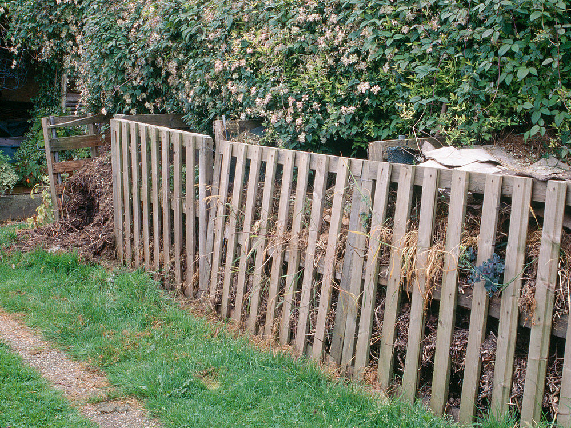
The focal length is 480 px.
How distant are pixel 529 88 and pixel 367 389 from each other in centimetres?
229

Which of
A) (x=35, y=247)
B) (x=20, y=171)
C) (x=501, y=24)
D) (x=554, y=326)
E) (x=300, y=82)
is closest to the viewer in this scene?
(x=554, y=326)

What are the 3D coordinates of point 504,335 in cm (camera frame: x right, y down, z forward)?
(114, 63, 250)

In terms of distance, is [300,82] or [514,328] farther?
[300,82]

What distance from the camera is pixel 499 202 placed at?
2518mm

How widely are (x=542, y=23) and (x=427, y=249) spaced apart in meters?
1.73

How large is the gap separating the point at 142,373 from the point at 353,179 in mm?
1886

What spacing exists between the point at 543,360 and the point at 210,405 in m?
1.83

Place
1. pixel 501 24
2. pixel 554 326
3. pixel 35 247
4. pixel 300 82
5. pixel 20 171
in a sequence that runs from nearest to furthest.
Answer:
pixel 554 326 → pixel 501 24 → pixel 300 82 → pixel 35 247 → pixel 20 171

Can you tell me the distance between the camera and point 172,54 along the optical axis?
5.77 metres

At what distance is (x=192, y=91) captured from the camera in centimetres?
547

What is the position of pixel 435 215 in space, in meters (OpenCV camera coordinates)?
(0.87, 0.01, 2.80)

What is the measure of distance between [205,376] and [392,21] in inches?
116

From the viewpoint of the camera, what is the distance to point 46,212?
6.72 m

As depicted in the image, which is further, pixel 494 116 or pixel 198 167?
pixel 198 167

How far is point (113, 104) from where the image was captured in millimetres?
6871

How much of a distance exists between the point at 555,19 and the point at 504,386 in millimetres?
2308

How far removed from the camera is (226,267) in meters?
3.99

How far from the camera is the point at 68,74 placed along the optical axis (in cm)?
914

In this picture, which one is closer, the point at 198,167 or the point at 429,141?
the point at 429,141

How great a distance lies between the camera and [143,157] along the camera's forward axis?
15.9 feet

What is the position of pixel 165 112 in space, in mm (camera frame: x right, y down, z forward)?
(-1622, -1375, 6548)

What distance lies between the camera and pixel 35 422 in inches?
110
